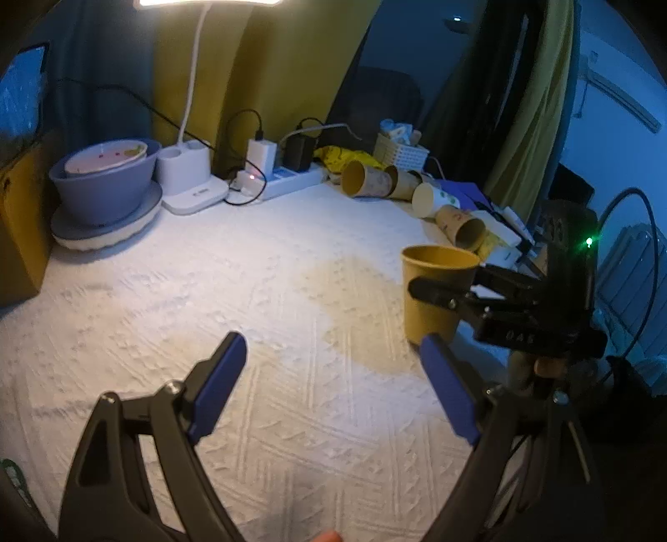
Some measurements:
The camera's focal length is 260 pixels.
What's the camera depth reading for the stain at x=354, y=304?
~27.2 cm
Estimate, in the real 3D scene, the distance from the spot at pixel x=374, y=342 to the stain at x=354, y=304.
~5.0 cm
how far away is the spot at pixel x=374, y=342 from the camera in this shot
~23.9 cm
